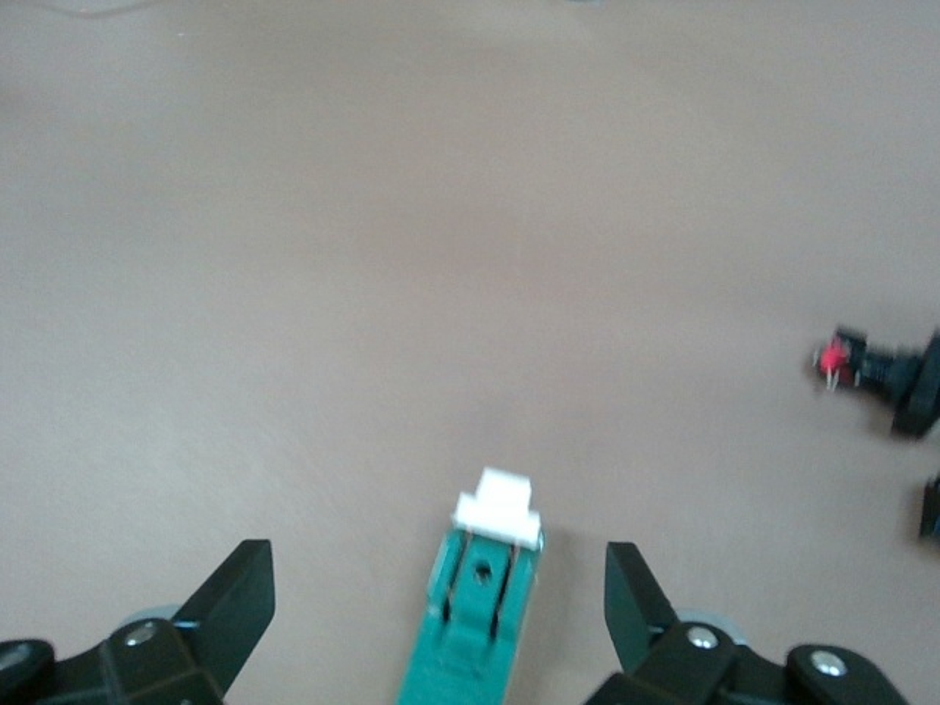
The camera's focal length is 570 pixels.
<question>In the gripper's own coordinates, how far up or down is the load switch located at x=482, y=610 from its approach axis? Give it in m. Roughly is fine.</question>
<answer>0.05 meters down</answer>
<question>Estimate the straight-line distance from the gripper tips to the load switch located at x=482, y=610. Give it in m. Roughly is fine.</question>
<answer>0.09 meters</answer>
